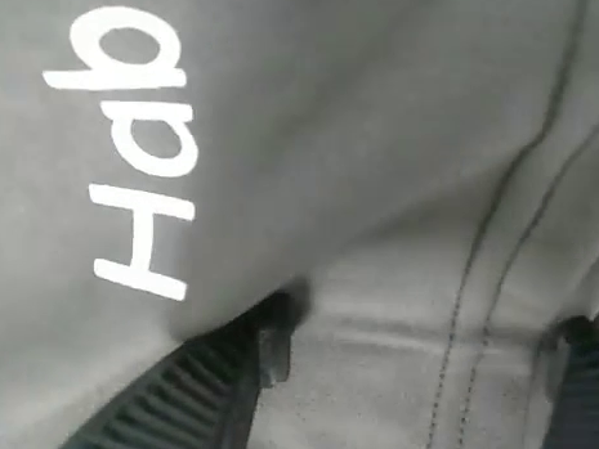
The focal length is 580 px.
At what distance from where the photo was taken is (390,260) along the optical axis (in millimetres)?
115

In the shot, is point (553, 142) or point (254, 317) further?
point (254, 317)

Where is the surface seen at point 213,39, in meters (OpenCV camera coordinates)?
(-0.014, -0.029, 0.092)

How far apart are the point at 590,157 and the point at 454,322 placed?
0.139 feet

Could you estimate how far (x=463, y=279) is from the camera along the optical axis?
114 mm

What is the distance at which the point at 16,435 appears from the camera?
0.147 metres

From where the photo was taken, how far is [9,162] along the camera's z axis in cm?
10.8

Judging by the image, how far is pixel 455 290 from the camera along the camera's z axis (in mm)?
116

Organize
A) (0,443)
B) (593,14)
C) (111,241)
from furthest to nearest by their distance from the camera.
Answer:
(0,443)
(111,241)
(593,14)

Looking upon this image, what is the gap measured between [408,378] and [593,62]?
74mm

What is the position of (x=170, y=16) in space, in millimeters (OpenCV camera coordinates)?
(-20, -32, 91)

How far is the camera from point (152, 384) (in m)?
0.100

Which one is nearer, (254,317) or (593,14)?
(593,14)

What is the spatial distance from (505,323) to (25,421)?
11.5 centimetres

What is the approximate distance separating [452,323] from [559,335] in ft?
0.068

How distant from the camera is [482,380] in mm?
125

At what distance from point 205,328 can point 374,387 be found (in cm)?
4.0

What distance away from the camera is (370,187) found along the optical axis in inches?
4.11

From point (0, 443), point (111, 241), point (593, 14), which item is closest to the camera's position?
point (593, 14)

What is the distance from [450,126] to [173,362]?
0.064m

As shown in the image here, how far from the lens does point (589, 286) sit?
110mm

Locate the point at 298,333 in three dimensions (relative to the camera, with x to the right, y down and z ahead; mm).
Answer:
(0, 24, 126)
